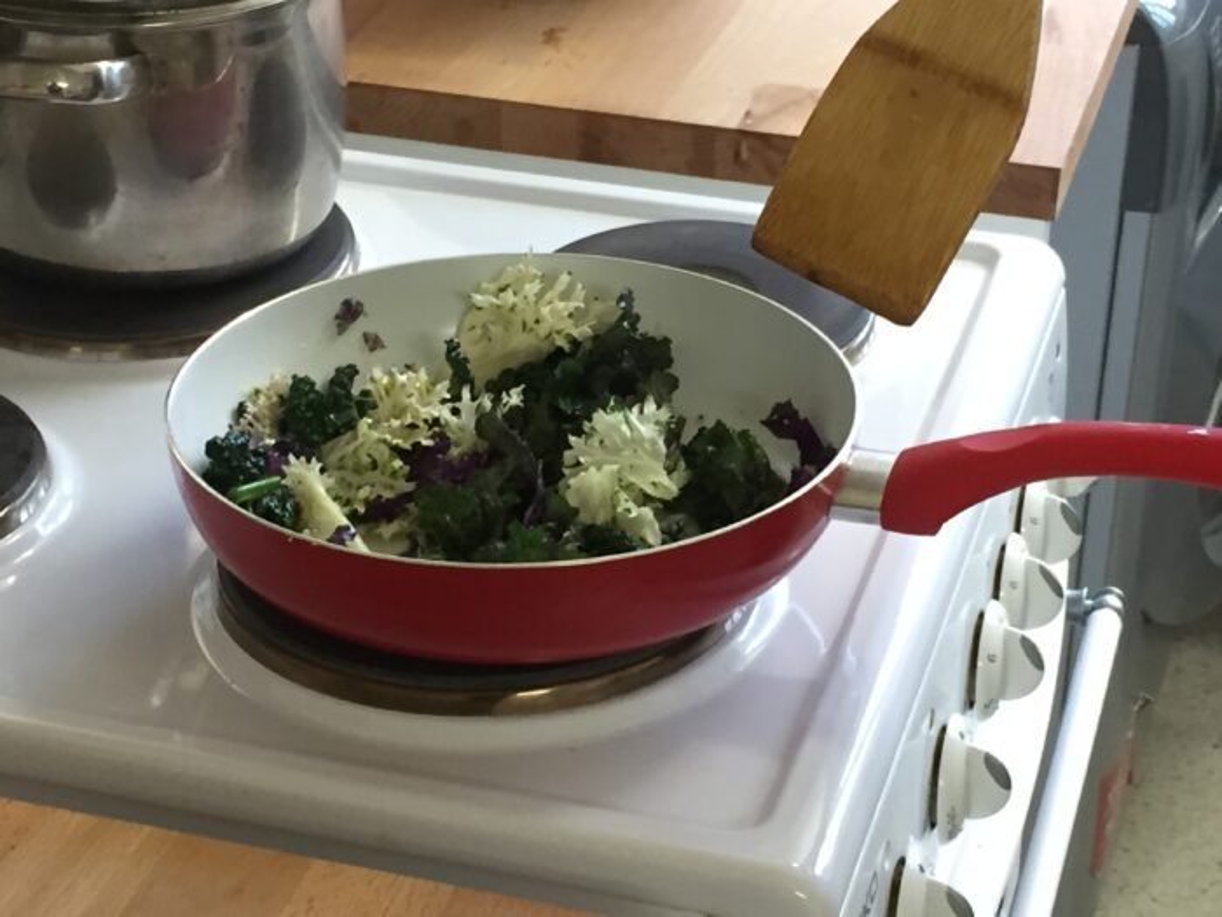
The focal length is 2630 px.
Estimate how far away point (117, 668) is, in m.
0.878
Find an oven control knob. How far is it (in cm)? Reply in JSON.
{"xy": [966, 783], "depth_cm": 95.1}
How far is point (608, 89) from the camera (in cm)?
124.2
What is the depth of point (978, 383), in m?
1.027
